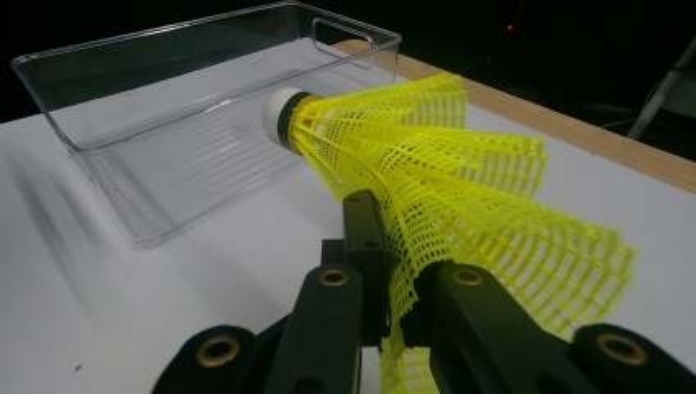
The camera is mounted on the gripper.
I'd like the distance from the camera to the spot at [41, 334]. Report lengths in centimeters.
18.6cm.
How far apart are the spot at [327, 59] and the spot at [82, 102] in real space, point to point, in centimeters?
26.5cm.
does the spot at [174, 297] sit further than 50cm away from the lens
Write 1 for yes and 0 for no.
0
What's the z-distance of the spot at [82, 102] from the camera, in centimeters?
30.0cm.
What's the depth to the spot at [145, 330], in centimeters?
18.9cm.
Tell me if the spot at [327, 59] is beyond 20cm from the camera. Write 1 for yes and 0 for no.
1
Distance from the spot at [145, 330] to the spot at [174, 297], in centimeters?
2.2cm.
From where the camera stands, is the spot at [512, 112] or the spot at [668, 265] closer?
The spot at [668, 265].
